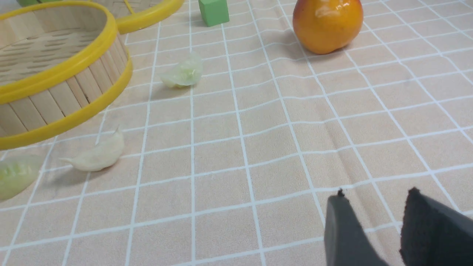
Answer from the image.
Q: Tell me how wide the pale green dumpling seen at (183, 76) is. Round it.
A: My estimate is 3 centimeters.
